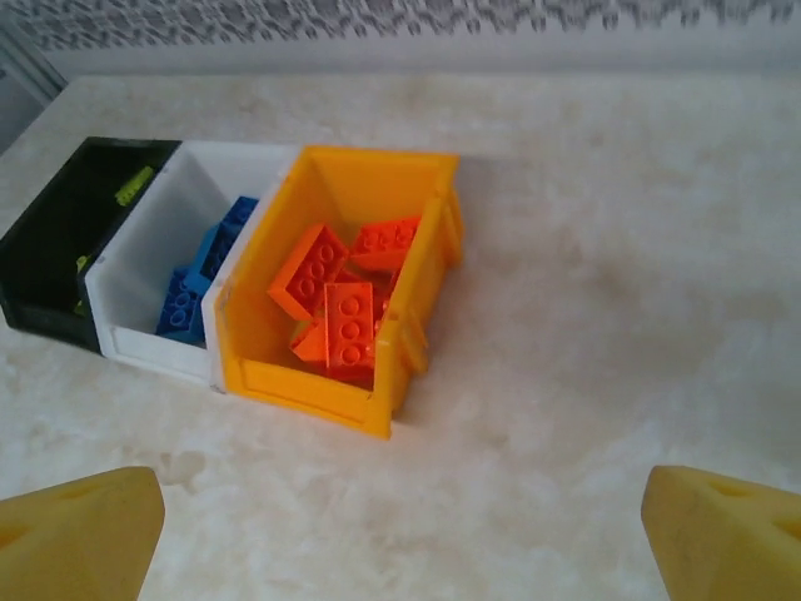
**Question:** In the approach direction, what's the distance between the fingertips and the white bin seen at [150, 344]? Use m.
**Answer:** 0.236 metres

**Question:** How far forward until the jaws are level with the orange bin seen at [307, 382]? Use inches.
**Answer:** 7.2 inches

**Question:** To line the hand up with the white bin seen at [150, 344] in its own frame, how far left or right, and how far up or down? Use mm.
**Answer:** left: 179 millimetres; down: 105 millimetres

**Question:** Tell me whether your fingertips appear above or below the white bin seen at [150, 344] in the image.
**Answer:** below

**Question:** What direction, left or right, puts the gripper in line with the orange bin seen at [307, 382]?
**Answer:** left

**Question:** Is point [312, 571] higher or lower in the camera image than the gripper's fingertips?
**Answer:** lower

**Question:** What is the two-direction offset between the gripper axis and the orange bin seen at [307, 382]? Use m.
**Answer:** left: 0.057 metres; down: 0.100 metres

